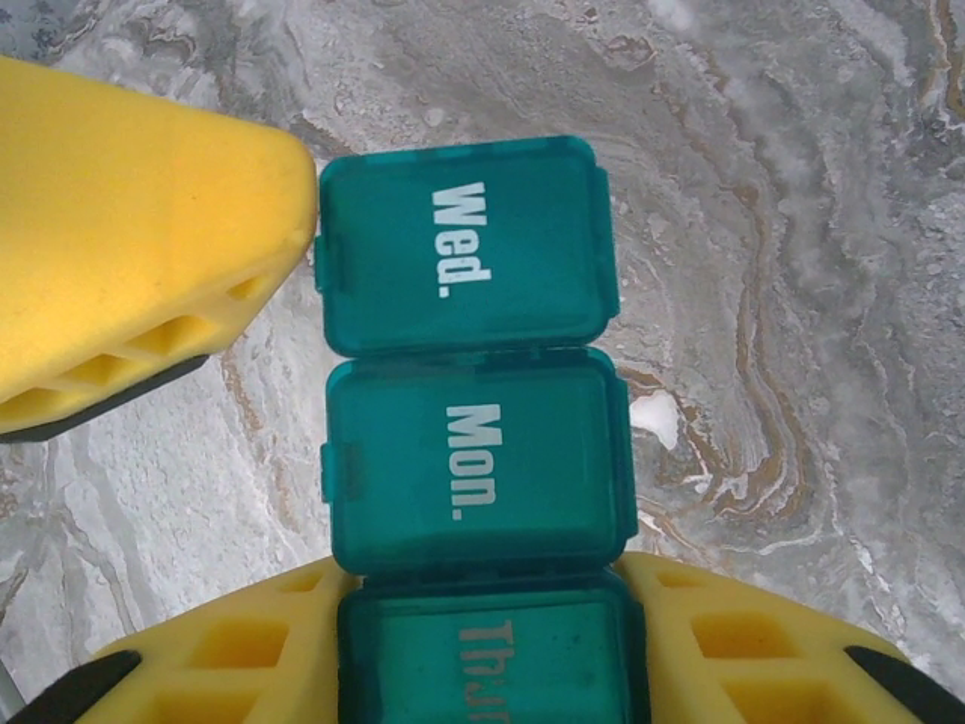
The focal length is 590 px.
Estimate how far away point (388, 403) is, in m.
0.078
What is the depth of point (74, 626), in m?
0.298
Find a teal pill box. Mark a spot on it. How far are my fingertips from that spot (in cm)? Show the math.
Where the fingertips would meet: pixel (491, 585), depth ≈ 9.3 cm
Teal pill box: pixel (469, 453), depth ≈ 7.6 cm
Ahead = object depth - fingertip depth = 7.6 - 9.3 = -1.7 cm
Right of the fingertips ≈ -0.3 cm
Down from the fingertips ≈ -2.4 cm
Distance = √(ahead² + right² + down²) = √((-1.7)² + (-0.3)² + (-2.4)²) = 3.0 cm
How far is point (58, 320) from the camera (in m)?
0.074
